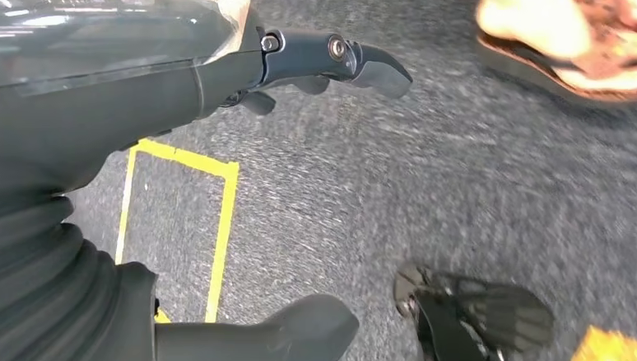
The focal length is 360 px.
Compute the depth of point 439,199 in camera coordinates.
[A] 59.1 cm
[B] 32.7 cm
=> A
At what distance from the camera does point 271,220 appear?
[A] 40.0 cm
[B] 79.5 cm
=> B
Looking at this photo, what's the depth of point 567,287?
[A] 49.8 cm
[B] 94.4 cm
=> A
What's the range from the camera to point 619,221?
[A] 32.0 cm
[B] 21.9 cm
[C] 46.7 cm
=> C
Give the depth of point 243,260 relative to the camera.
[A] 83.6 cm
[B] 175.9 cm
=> A
